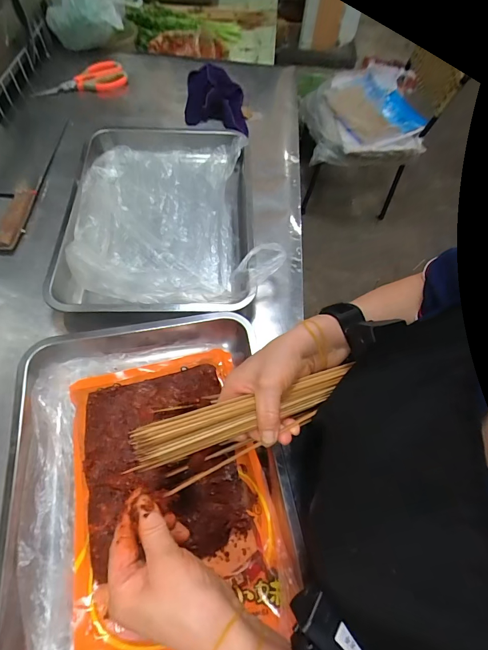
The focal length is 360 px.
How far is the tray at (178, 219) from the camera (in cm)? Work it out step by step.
Edge pixels: (51, 256), (285, 255)
Physical size ~ 37.2 cm
Size in pixels = sqrt((285 - 51)**2 + (256 - 255)**2) = 234 px
Distance = focal length * physical size / size in pixels = 360 * 37.2 / 234 = 57.2 cm
